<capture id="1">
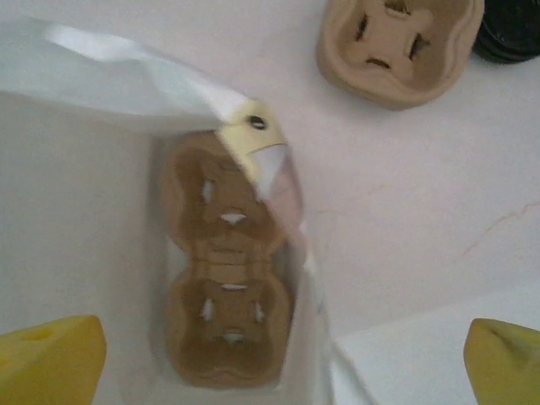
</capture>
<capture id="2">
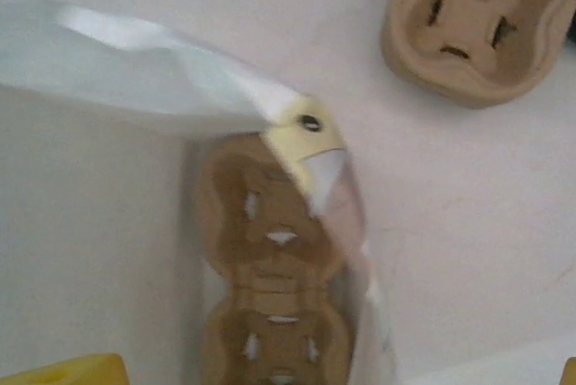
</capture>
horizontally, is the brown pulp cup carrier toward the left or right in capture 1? Right.
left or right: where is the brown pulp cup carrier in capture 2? Right.
